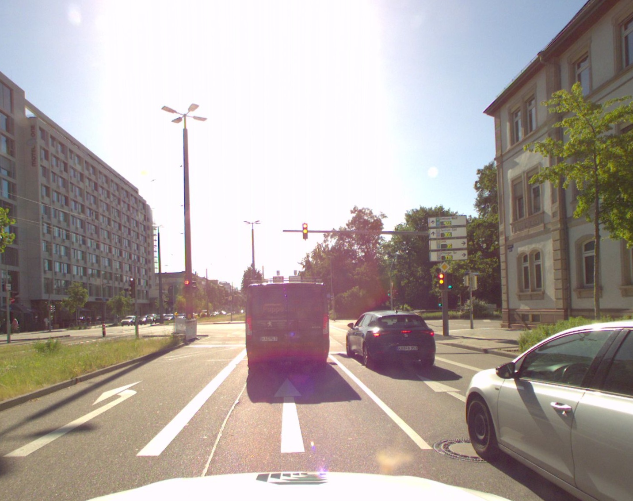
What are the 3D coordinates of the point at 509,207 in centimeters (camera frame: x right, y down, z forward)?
(1010, -211, 2402)

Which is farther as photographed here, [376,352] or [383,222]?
[383,222]

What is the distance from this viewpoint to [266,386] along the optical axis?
8174 mm

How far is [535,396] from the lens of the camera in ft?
11.4

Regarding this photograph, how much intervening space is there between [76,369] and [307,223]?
49.1 ft

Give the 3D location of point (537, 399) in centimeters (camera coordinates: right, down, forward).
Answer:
(174, 117, 341)

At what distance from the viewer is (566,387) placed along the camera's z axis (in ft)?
10.3

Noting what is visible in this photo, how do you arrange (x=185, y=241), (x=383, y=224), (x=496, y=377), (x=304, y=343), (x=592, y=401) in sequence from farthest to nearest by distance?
(x=383, y=224) → (x=185, y=241) → (x=304, y=343) → (x=496, y=377) → (x=592, y=401)

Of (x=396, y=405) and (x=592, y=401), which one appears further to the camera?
(x=396, y=405)

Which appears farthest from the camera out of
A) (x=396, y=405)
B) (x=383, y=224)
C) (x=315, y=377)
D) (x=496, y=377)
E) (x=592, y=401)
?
(x=383, y=224)

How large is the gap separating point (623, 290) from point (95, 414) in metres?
17.7

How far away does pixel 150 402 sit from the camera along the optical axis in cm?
671

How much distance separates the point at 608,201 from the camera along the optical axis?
39.4 feet

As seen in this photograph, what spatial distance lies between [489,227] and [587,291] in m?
27.2

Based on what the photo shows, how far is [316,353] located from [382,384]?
7.50 feet

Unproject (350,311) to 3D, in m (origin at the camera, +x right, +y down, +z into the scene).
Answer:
(4.38, 8.26, 57.85)

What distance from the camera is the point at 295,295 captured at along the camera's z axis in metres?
10.3

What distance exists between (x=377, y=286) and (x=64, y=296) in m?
49.9

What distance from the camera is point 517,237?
908 inches

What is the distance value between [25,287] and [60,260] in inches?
321

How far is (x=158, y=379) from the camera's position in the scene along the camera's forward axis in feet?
29.5

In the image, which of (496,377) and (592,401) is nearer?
(592,401)

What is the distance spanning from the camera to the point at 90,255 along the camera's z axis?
77431mm
